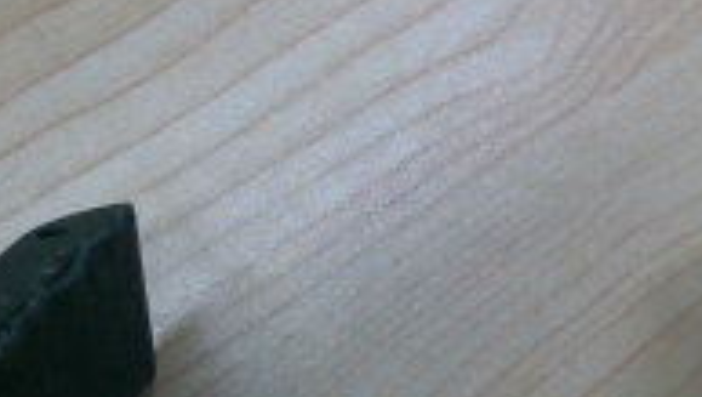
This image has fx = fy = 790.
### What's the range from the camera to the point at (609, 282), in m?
0.104 meters.

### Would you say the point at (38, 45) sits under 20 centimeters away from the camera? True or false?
True.

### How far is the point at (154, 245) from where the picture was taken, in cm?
10.9 centimeters.

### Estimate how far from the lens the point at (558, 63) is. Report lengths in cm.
12.2 centimeters.

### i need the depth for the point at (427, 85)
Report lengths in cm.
12.1 centimeters.

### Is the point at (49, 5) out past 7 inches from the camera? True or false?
False.

